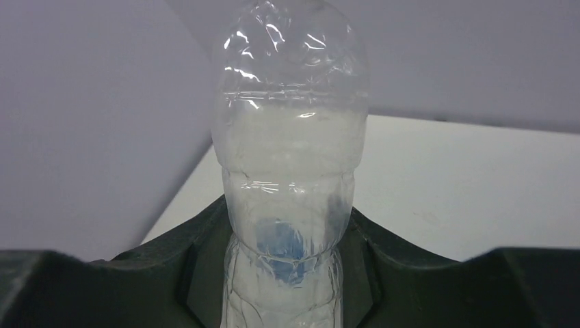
Prompt: Find the real distance, not the image one, between pixel (304, 21) and pixel (362, 26). In inches, please. Tell me briefly.
Response: That's roughly 15.6 inches.

Prompt: Let me know whether pixel (550, 160) is farther from the camera than 10 inches. (yes/no)
Response: yes

Prompt: Please determine how far apart pixel (533, 221) and pixel (410, 33) are. In inches, please. Tell me briefly.
Response: Approximately 13.0 inches.

Prompt: Please report the distance between the lens and pixel (362, 26). In inches, please. Tell me briefly.
Response: Pixel (362, 26) sits about 19.5 inches away.

